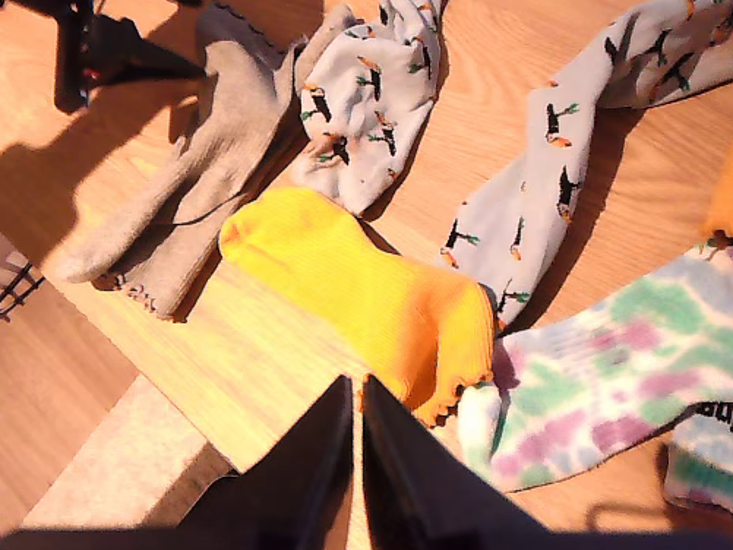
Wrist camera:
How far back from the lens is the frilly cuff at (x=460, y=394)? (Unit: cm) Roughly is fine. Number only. 34
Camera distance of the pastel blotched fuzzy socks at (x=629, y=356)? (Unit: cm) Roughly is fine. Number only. 34
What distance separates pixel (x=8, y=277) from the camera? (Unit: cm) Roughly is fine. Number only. 141
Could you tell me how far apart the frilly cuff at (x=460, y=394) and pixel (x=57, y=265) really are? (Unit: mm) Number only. 301
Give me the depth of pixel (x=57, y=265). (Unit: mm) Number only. 465
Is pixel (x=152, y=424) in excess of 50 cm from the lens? Yes.
